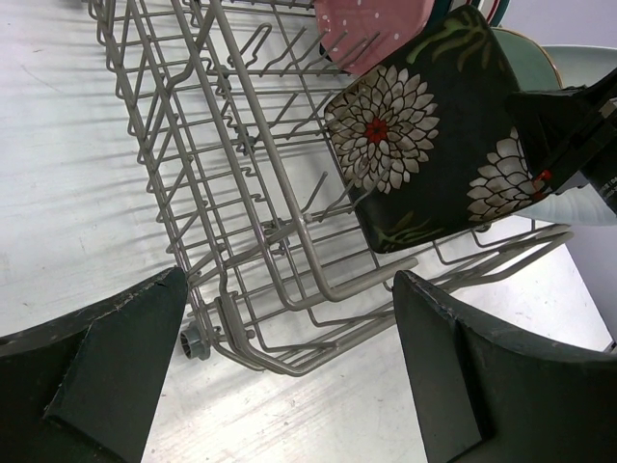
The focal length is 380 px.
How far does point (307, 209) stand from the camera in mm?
454

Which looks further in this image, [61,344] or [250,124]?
[250,124]

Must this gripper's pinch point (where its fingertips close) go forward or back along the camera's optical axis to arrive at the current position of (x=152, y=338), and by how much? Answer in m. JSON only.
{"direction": "back", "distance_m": 0.030}

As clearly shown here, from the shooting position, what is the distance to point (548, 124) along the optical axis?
28.6 centimetres

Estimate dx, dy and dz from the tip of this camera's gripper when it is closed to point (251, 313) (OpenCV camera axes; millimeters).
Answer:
(-46, 63, 235)

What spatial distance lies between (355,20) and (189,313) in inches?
15.50

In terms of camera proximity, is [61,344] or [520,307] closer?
[61,344]

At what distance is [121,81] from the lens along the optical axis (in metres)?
0.321

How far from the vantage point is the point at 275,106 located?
48.2cm

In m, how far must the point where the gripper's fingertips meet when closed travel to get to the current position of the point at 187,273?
0.211

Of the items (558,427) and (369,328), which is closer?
(558,427)

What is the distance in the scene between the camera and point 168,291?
13.2 cm

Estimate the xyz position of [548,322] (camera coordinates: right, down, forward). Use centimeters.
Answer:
(41.4, 14.7, 62.8)

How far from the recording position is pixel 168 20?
43.0 centimetres

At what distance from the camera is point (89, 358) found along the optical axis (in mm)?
84

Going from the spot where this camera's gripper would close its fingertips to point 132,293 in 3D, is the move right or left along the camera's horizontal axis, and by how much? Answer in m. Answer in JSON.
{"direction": "left", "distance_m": 0.045}

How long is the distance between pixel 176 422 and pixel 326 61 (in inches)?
18.97

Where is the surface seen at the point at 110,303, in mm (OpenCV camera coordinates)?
(-53, 19, 104)

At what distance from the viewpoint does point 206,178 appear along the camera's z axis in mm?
372

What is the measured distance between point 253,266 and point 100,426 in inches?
12.31

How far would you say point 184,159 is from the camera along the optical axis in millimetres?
240

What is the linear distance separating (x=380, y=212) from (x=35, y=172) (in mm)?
341

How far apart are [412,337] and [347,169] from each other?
34.5 cm

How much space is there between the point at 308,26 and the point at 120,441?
0.568 meters

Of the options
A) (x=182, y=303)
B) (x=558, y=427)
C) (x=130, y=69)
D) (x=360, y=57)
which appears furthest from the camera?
(x=360, y=57)

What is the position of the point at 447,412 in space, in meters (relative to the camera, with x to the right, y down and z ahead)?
(0.036, 0.044, 0.093)

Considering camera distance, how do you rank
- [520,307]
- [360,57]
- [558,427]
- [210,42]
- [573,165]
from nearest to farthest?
1. [558,427]
2. [573,165]
3. [210,42]
4. [360,57]
5. [520,307]
